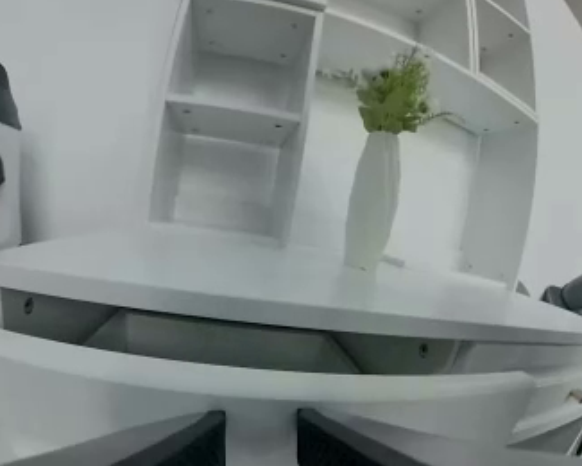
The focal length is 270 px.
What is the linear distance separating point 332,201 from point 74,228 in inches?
29.76

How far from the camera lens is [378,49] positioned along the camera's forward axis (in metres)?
0.60

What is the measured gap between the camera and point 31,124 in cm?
59.7

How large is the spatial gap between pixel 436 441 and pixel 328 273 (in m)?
0.23

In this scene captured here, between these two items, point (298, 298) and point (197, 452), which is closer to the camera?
point (197, 452)

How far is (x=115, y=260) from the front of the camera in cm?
18.2

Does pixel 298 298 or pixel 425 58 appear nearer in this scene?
pixel 298 298

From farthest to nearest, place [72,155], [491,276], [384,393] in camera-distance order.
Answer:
1. [491,276]
2. [72,155]
3. [384,393]

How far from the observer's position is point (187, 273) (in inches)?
7.21

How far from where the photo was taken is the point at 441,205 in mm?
880

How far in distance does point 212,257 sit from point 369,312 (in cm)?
16.5

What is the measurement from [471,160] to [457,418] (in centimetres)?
102.1

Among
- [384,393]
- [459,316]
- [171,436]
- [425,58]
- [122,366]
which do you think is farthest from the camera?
[425,58]

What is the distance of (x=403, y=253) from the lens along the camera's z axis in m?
0.86

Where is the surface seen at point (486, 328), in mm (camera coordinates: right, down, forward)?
(166, 73, 195)

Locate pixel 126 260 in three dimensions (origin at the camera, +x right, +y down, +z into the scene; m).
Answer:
(-0.128, 0.018, 0.188)

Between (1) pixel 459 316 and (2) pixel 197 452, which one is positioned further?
(1) pixel 459 316

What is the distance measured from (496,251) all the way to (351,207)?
2.188 feet

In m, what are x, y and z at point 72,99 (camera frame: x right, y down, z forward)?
(-0.609, -0.418, 0.623)

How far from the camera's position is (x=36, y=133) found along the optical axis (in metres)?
0.60

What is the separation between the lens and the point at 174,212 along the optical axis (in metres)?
0.69

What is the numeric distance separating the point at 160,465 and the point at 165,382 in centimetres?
4.4

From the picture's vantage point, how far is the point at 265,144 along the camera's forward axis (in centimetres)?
71.0
